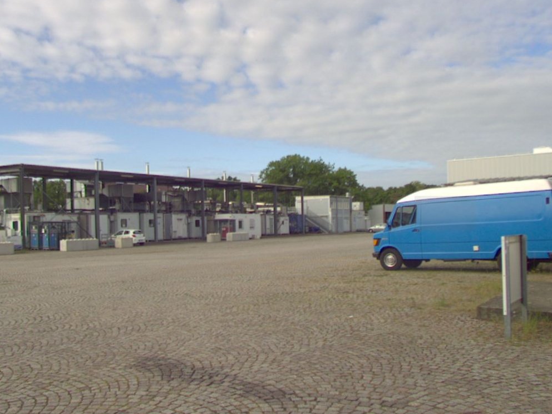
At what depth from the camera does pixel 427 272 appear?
17214 millimetres

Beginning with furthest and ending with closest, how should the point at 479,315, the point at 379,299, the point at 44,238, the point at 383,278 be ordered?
the point at 44,238 > the point at 383,278 > the point at 379,299 > the point at 479,315

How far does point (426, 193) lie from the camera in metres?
17.1

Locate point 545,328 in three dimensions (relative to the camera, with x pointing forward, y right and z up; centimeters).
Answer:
(780, 351, -156)

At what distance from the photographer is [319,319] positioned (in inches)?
362

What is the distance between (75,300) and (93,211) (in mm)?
46662

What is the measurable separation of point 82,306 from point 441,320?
729cm

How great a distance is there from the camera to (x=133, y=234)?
4888 centimetres

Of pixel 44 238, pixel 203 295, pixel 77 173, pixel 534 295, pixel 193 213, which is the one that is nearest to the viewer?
pixel 534 295

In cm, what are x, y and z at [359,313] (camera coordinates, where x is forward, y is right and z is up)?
(976, 140, -178)

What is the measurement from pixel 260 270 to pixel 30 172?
35.6m

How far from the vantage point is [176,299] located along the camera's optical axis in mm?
12565

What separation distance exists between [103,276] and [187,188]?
181ft

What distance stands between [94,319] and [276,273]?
28.8 ft

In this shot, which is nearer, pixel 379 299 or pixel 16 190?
pixel 379 299

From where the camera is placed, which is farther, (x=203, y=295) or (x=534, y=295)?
(x=203, y=295)

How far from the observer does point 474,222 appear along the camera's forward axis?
16138mm

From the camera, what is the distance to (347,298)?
1160cm

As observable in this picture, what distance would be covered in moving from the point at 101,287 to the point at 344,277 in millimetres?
6817

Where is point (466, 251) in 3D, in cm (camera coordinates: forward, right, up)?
(1627, 523, -122)

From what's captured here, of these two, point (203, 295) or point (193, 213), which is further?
point (193, 213)

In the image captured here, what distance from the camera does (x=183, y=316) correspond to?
9.75 metres

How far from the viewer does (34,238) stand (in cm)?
4293
